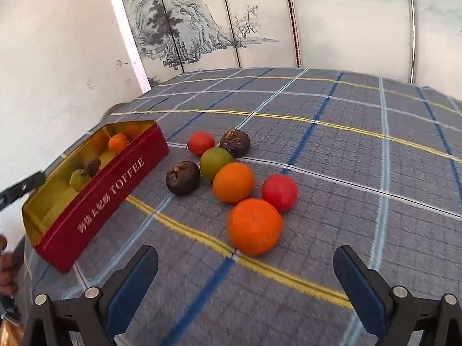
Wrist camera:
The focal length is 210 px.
What should the robot do to move the green fruit at <215, 159> to where the dark wrinkled fruit at <184, 176> is? Give the distances along the camera's left/right, up/down and forward/back. (Unit: millimeters)
left by 33 millimeters, down by 17 millimeters, forward by 4 millimeters

In the robot's view, is the dark wrinkled fruit at <184, 176> wider than 22 millimeters?
yes

